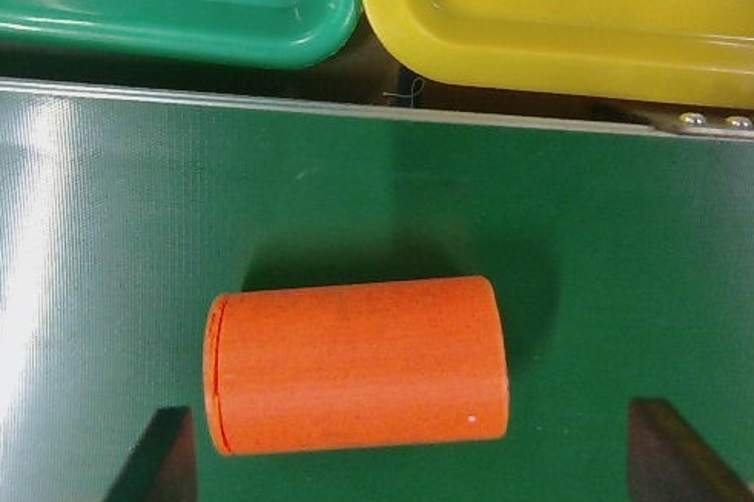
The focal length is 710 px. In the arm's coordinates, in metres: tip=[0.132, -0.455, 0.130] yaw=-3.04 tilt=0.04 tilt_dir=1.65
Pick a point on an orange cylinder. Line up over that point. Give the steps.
Orange cylinder: pixel (355, 363)
Where the gripper would land: (398, 364)
Offset right in the image ≈ -0.011 m
Offset up in the image ≈ 0.000 m
Image right, in the arm's axes = (cos(yaw), sin(yaw)) = (cos(-3.04), sin(-3.04)) = (-0.995, -0.101)
Image up, in the arm's axes = (-sin(yaw), cos(yaw)) = (0.101, -0.995)
Move = offset right × image right + offset up × image up = -0.011 × (-0.995, -0.101) + 0.000 × (0.101, -0.995) = (0.011, 0.001) m
Target = tip + move = (0.132, -0.455) + (0.011, 0.001) = (0.143, -0.454) m
Distance to move = √(0.011² + 0.001²) = 0.011 m
Lined up before the move (within 0.02 m)? 0.011 < 0.02, so yes
